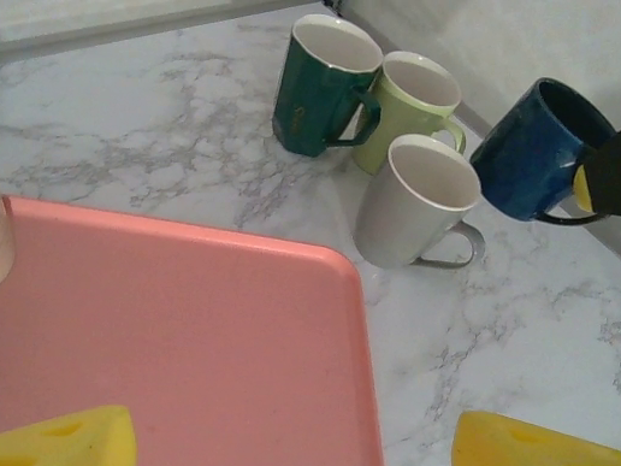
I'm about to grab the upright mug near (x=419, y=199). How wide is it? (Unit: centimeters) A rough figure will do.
The upright mug near (x=419, y=199): about 9 cm.
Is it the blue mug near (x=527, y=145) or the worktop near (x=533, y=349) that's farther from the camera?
The more distant is the worktop.
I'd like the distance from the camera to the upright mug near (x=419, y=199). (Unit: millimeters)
347 mm or so.
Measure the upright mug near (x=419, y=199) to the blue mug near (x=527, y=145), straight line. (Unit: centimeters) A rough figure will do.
Close to 10 cm.
